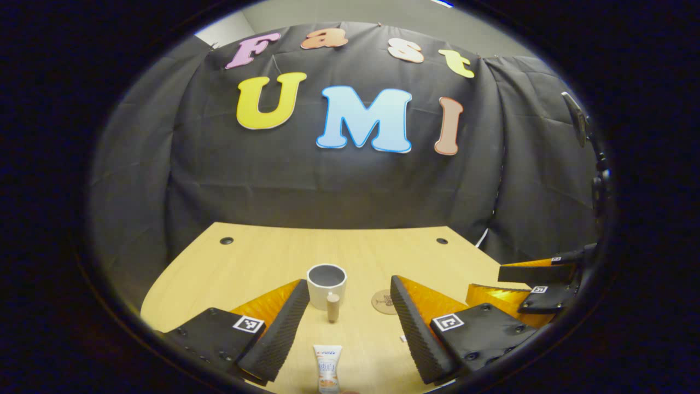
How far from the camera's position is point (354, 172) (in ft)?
1.97

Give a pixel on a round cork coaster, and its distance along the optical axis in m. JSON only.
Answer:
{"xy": [384, 302], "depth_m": 0.347}

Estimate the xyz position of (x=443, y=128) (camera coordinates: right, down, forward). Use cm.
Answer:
(38.1, -33.4, 57.0)

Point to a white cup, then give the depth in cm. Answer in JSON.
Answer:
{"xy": [327, 279], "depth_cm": 34.7}

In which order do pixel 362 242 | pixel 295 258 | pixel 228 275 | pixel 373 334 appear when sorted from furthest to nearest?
pixel 362 242
pixel 295 258
pixel 228 275
pixel 373 334

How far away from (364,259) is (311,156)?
419 millimetres

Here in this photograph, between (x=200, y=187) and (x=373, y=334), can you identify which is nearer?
(x=373, y=334)

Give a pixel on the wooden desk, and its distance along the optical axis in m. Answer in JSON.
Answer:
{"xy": [262, 258], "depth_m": 0.459}

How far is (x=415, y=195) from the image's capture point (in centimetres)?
65.5

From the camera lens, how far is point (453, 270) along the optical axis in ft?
1.53

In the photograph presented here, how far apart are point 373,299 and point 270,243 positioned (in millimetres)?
391

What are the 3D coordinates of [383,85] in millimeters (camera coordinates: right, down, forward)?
(123, -475, 484)

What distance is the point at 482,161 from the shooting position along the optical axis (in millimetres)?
574

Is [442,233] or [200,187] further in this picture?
[442,233]

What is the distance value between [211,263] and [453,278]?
0.74 meters

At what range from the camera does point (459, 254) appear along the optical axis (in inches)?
22.10

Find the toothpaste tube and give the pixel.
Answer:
(328, 371)

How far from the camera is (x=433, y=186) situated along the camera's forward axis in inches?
25.60

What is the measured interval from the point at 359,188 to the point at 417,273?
1.252 feet

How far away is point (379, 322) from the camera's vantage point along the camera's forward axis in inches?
11.31

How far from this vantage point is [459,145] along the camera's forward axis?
61.3 centimetres
